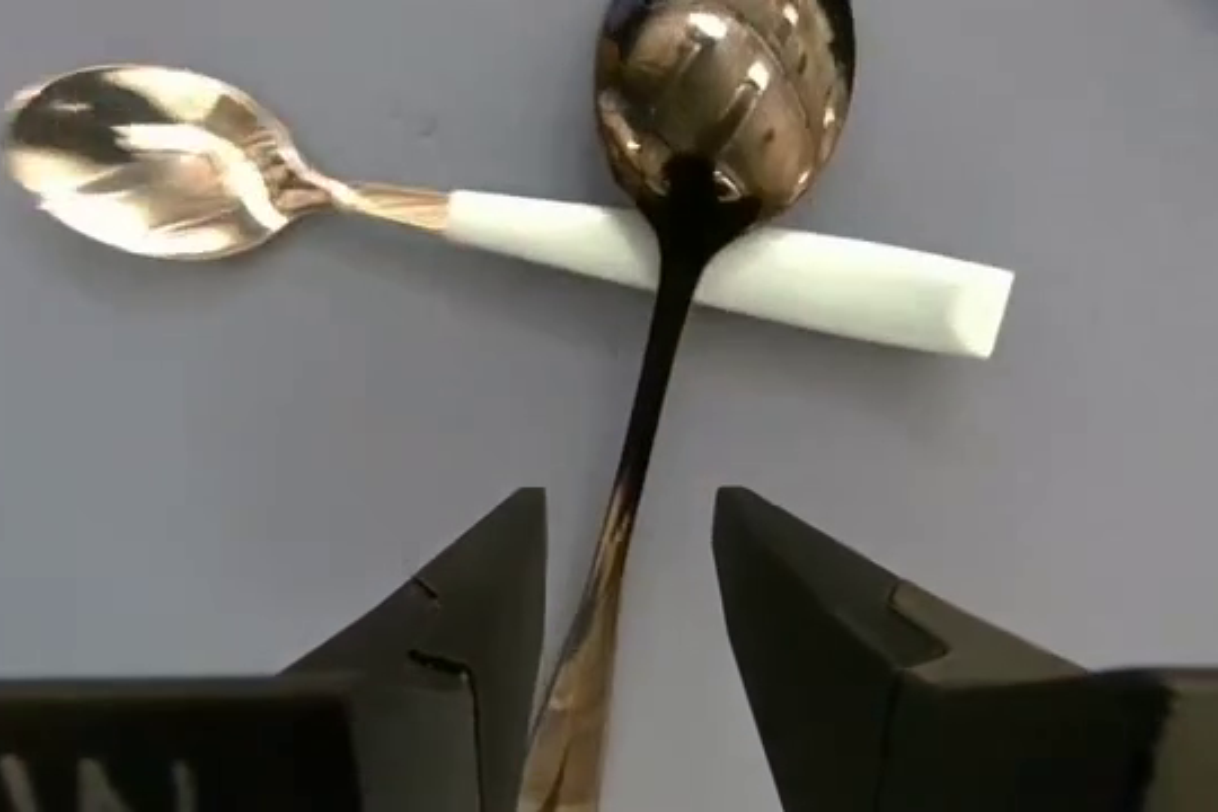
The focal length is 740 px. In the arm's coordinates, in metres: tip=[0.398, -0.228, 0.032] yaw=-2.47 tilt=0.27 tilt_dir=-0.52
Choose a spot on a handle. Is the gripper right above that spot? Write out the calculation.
Handle: at (860, 289)
Going straight down, the gripper lands at: (651, 494)
Error right in the image ≈ 0.034 m
Error up in the image ≈ 0.037 m
Image right, in the arm's axes = (cos(yaw), sin(yaw)) = (cos(-2.47), sin(-2.47)) = (-0.783, -0.622)
Image up, in the arm's axes = (-sin(yaw), cos(yaw)) = (0.622, -0.783)
Move = error right × image right + error up × image up = 0.034 × (-0.783, -0.622) + 0.037 × (0.622, -0.783) = (-0.004, -0.050) m
Target = tip + move = (0.398, -0.228) + (-0.004, -0.050) = (0.394, -0.278) m
Length of the move = √((-0.004)² + (-0.050)²) = 0.050 m
Lined up (within 0.02 m)? 0.050 ≥ 0.02, so no
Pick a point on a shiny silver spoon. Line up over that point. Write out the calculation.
Shiny silver spoon: at (725, 71)
Going straight down, the gripper lands at: (651, 494)
Error right in the image ≈ 0.011 m
Error up in the image ≈ 0.070 m
Image right, in the arm's axes = (cos(yaw), sin(yaw)) = (cos(-2.47), sin(-2.47)) = (-0.783, -0.622)
Image up, in the arm's axes = (-sin(yaw), cos(yaw)) = (0.622, -0.783)
Move = error right × image right + error up × image up = 0.011 × (-0.783, -0.622) + 0.070 × (0.622, -0.783) = (0.035, -0.062) m
Target = tip + move = (0.398, -0.228) + (0.035, -0.062) = (0.433, -0.290) m
Length of the move = √(0.035² + (-0.062)²) = 0.071 m
Lined up before moving (within 0.02 m)? 0.071 ≥ 0.02, so no
